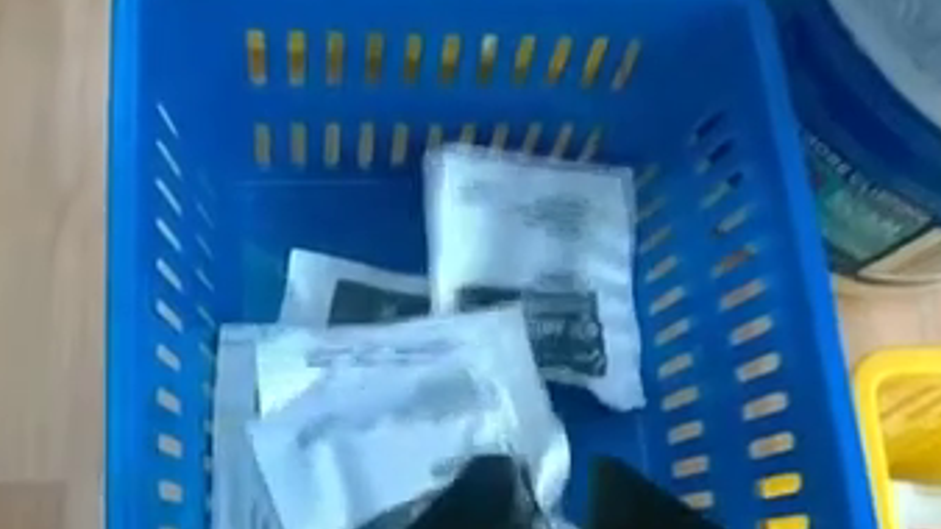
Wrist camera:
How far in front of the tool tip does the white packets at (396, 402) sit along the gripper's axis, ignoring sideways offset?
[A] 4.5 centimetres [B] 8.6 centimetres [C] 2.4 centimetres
[A] 4.5 centimetres
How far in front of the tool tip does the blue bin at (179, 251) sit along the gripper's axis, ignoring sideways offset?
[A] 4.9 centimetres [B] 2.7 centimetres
[A] 4.9 centimetres
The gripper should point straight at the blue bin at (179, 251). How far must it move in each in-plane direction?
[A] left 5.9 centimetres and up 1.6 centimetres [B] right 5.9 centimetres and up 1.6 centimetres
[A] left 5.9 centimetres and up 1.6 centimetres
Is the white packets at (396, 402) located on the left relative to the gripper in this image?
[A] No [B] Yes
[B] Yes
